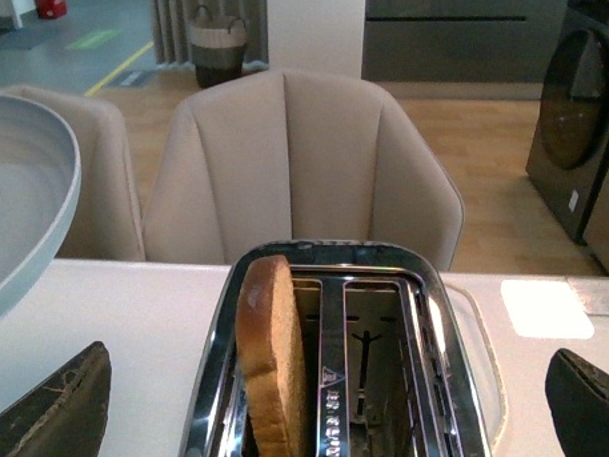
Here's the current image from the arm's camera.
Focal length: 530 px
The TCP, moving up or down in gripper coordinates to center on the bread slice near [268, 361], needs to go 11cm down.
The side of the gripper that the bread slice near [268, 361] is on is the left.
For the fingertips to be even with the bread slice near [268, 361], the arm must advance 13cm.
